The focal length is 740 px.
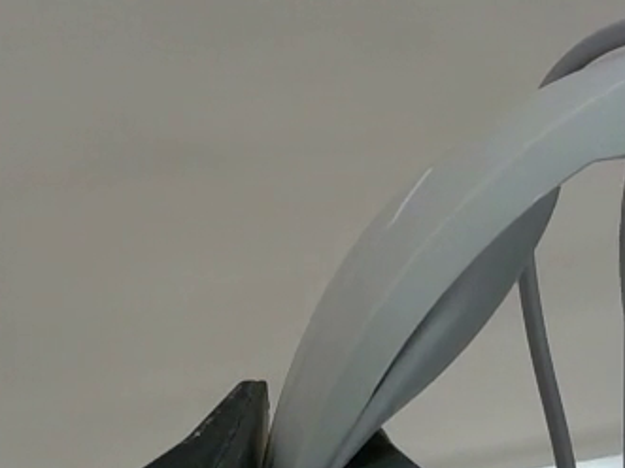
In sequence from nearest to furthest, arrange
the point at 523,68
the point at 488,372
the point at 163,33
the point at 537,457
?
the point at 163,33 < the point at 523,68 < the point at 488,372 < the point at 537,457

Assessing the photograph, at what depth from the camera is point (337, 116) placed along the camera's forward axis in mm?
490

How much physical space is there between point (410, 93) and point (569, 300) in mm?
251

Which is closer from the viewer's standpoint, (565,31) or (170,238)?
(565,31)

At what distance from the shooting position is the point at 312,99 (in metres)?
0.48

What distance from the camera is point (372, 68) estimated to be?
475 mm

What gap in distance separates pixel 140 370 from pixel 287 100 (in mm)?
264

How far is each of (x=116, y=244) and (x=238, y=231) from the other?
87 mm

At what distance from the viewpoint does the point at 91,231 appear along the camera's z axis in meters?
0.52

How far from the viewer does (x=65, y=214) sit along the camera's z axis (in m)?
0.51

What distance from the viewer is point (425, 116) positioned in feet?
1.63

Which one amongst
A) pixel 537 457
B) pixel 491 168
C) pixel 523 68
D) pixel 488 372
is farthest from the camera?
pixel 537 457

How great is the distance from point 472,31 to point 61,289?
1.108ft

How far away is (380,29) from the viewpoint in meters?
0.46

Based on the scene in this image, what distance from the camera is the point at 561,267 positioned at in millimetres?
594

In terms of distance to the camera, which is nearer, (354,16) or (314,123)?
(354,16)

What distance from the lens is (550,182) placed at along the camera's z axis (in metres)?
0.10

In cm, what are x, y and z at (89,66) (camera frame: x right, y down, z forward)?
(-13.2, -9.8, 45.6)

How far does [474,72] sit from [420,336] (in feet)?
1.33

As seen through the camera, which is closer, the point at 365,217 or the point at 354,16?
the point at 354,16

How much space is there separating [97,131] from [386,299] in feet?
1.37

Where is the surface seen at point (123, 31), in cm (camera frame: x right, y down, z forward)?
(-10.9, -11.6, 44.6)

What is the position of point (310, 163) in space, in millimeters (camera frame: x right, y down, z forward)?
(-1, -47, 510)
